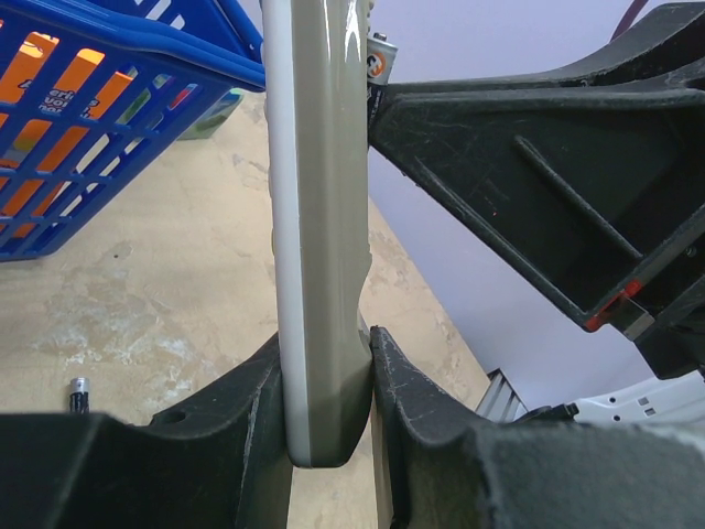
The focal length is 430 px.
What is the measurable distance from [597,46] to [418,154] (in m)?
0.738

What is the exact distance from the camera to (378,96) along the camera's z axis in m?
0.106

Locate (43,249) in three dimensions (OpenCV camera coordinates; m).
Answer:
(-0.203, -0.012, 0.272)

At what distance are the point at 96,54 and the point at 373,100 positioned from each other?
0.433 feet

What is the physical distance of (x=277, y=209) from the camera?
0.091 meters

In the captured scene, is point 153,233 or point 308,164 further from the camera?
point 153,233

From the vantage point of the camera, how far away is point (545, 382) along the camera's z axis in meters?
0.761

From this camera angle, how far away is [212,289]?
1.278ft

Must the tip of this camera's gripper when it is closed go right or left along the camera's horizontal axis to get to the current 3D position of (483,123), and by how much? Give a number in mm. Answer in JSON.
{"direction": "right", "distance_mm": 38}

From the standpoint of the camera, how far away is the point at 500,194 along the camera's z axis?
0.114 metres

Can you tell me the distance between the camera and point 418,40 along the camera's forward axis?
0.796 meters

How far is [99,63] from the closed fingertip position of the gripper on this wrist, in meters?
0.141

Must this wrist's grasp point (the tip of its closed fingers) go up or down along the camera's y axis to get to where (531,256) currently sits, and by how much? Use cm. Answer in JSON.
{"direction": "up", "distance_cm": 2.8}

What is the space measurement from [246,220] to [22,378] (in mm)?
278

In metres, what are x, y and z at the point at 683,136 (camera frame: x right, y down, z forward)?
(0.087, -0.035, 0.113)

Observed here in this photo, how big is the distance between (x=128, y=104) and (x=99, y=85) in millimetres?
18

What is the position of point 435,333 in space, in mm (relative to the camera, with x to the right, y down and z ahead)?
(123, 106, 697)

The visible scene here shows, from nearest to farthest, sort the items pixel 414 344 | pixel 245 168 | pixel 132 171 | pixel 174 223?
pixel 132 171
pixel 174 223
pixel 245 168
pixel 414 344

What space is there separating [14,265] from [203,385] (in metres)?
0.147

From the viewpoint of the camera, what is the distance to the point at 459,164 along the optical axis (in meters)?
0.108

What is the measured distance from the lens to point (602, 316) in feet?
0.407

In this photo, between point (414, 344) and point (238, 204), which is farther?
point (414, 344)

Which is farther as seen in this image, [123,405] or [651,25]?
[123,405]

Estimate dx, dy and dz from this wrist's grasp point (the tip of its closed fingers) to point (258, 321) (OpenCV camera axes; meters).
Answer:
(-0.089, 0.026, 0.262)

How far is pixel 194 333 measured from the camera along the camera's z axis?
0.348 metres

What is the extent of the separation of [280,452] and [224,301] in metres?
0.311

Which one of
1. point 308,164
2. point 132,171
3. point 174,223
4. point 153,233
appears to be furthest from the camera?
point 174,223
